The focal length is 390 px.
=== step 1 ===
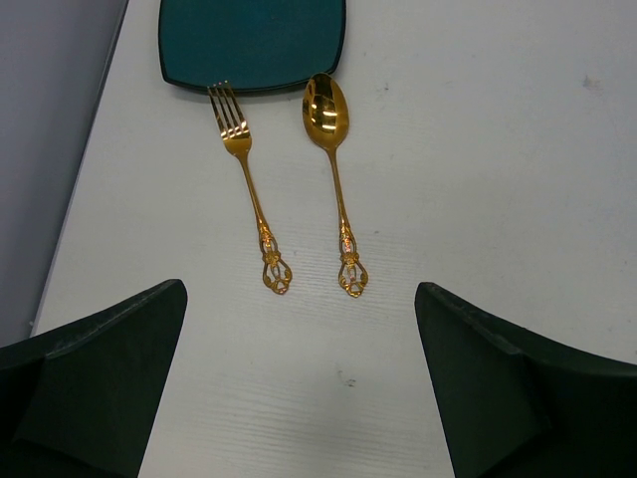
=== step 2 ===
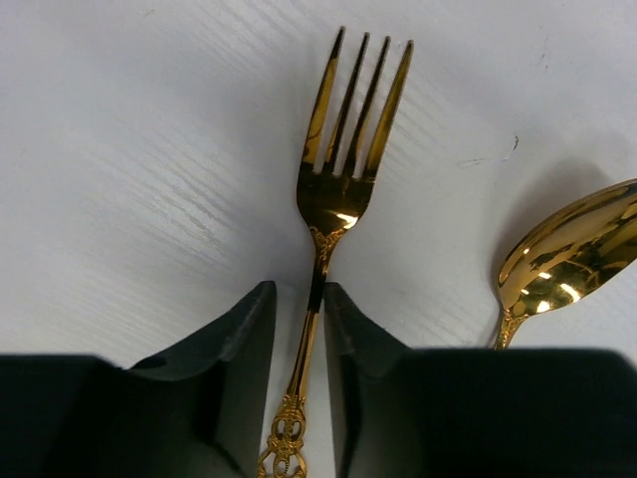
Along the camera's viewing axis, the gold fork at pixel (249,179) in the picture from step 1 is 36 cm out.
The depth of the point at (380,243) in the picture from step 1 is 34 cm.
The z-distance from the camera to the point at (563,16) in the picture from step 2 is 12 cm.
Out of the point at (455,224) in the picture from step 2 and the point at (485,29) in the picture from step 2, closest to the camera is the point at (485,29) in the picture from step 2.
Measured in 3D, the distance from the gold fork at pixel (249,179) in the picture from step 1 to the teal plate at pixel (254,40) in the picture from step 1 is 14 cm.
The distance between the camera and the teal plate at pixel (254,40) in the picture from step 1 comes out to 37 cm.
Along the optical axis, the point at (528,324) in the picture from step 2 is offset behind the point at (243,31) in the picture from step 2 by 4 cm.
